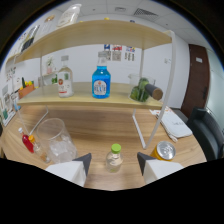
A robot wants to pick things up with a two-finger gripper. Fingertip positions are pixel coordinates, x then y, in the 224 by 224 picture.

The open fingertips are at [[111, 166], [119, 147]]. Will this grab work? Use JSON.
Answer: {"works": false, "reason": "blocked"}

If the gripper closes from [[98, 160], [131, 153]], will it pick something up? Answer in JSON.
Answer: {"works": false, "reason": "blocked"}

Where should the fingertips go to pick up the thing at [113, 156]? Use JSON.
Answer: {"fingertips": [[108, 146], [122, 165]]}

